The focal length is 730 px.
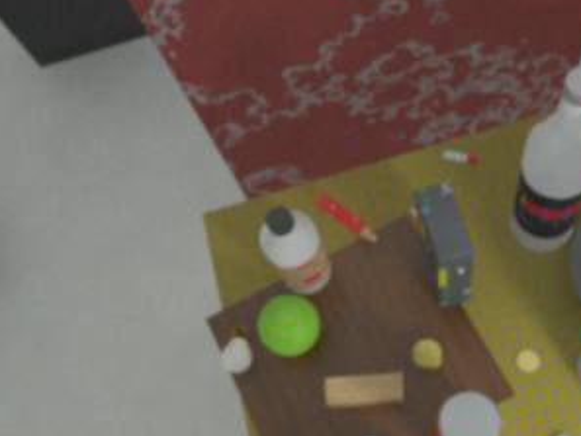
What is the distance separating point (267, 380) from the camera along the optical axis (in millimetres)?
879

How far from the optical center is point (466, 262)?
2.456ft

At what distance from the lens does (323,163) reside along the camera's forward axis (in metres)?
1.482

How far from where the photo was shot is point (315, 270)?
86.6 cm

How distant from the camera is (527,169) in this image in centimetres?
74.1

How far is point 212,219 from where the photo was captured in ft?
3.233

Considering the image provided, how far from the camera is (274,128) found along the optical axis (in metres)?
1.338
